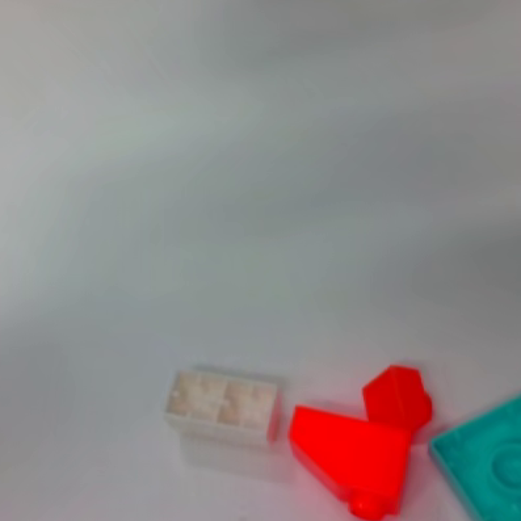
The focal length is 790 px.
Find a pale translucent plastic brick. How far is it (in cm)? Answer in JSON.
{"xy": [225, 408], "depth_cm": 22.7}
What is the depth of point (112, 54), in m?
0.34
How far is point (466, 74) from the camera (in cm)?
29.1
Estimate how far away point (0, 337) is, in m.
0.27
